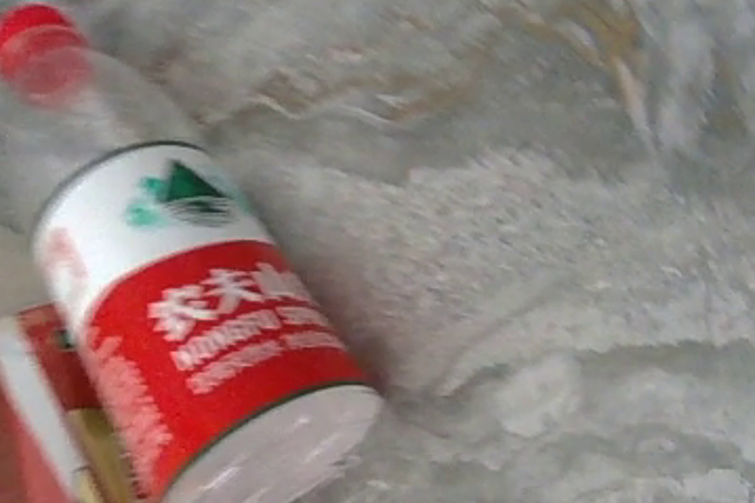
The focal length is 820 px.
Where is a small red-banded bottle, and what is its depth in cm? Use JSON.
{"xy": [236, 398], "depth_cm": 18.8}
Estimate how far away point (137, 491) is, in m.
0.248
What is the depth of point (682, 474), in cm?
16.8
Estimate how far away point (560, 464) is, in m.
0.188
